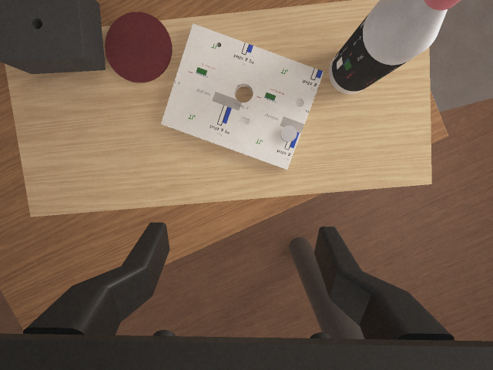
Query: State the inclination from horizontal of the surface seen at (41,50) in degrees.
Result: 0
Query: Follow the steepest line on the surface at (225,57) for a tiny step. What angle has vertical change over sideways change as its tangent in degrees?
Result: 0
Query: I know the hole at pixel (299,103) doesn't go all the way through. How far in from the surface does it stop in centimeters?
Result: 0.4
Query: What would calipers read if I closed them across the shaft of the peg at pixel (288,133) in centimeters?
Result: 2.3
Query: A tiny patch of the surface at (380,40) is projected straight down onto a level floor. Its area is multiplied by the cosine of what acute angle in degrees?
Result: 65
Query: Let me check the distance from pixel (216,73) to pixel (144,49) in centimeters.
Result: 11.2
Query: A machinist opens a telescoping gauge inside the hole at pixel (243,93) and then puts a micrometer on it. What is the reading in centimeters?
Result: 2.6
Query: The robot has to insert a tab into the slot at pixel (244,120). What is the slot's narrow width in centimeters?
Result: 0.8
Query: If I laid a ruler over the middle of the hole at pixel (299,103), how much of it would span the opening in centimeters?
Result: 1.1
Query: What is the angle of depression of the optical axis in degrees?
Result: 84
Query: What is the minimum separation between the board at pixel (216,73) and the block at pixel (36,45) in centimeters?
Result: 10.7
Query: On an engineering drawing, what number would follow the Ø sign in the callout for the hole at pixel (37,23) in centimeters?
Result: 1.3
